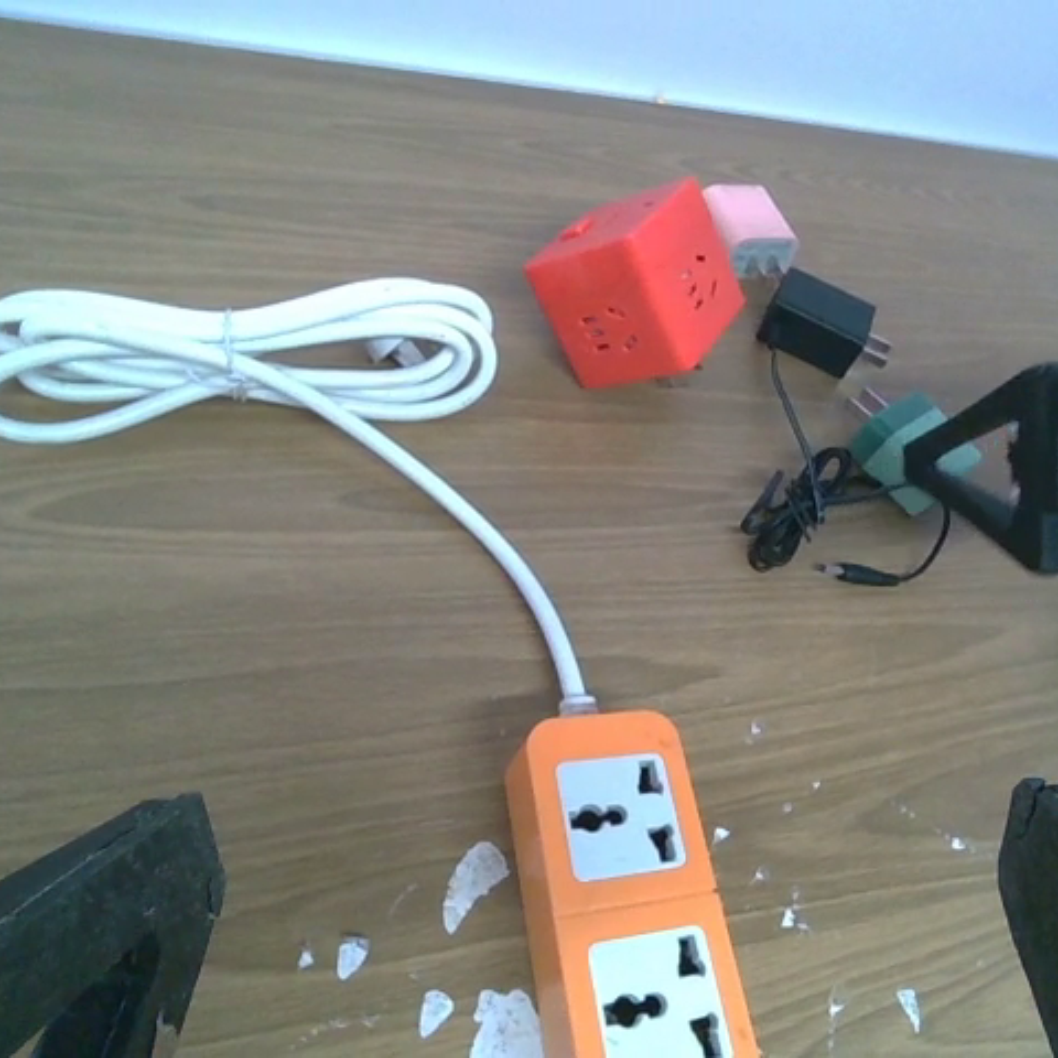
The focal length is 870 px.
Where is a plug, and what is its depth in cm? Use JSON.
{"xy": [814, 320], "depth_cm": 41.0}
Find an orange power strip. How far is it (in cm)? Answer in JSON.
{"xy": [629, 931], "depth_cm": 23.1}
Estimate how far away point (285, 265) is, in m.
0.373
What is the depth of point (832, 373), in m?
0.429
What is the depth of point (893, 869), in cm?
29.4
